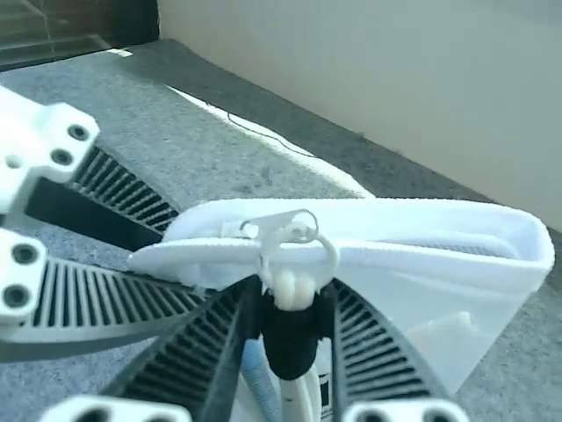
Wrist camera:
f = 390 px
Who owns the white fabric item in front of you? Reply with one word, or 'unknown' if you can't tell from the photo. Unknown
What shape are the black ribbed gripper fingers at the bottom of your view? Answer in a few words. Tapered, like narrow wedges
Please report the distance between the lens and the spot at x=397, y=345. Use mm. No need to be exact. About 93mm from the camera.
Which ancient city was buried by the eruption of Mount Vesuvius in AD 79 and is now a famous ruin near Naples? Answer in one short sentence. The city was Pompeii.
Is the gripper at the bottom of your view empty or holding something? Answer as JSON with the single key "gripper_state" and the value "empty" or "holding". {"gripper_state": "holding"}
